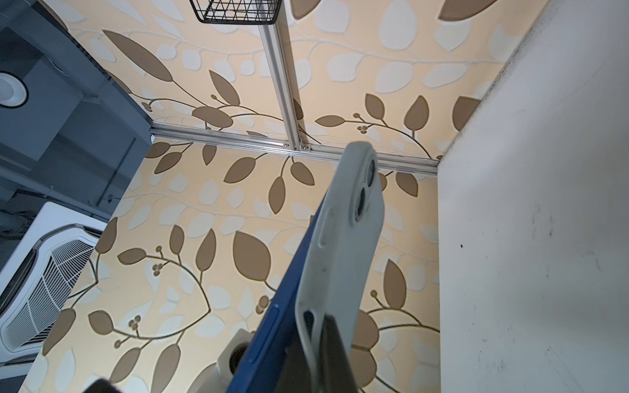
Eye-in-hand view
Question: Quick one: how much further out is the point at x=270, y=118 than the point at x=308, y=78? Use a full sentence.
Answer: The point at x=270, y=118 is farther from the camera than the point at x=308, y=78 by 14.3 cm.

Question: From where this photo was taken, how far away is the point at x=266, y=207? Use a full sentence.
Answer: Measured from the camera, the point at x=266, y=207 is 70.8 cm away.

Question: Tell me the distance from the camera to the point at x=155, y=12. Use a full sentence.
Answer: The z-distance from the camera to the point at x=155, y=12 is 46.6 cm.

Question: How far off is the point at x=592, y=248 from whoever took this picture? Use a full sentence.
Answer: The point at x=592, y=248 is at a depth of 21.6 cm.

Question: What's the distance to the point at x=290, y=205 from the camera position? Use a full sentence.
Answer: Along the camera's viewing axis, the point at x=290, y=205 is 70.6 cm out.

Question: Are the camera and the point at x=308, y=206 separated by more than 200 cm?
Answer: no

